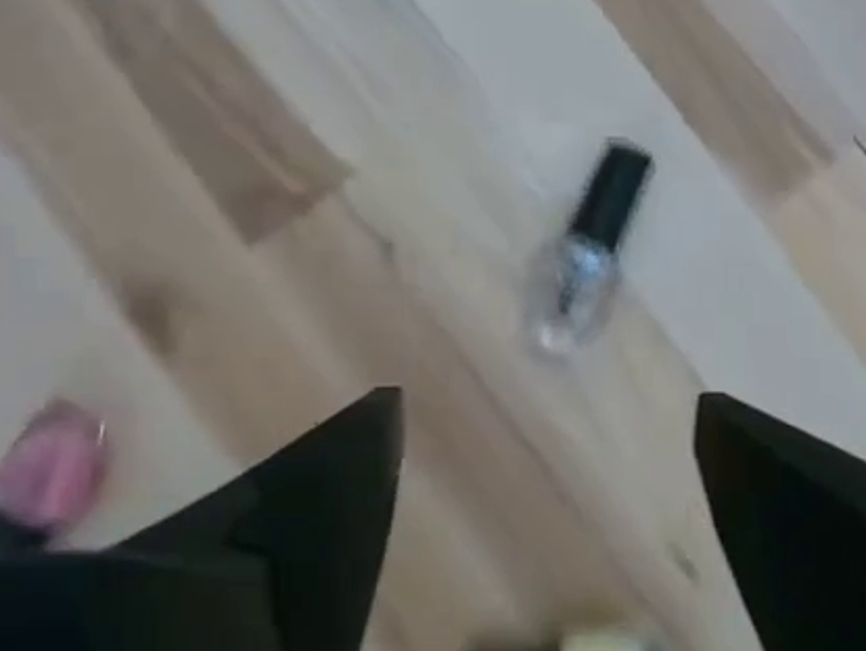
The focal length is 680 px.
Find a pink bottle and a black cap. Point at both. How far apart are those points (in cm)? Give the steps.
Pink bottle: at (47, 472), depth ≈ 19.7 cm
Black cap: at (613, 189), depth ≈ 20.1 cm
Difference in the image plane ≈ 18.6 cm
Depth difference = 20.1 - 19.7 = 0.4 cm
Straight-line distance = √(difference in the image plane² + depth difference²) = √(18.6² + 0.4²) = 18.6 cm
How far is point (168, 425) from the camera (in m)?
0.211
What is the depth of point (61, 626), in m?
0.037
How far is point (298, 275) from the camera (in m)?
0.213
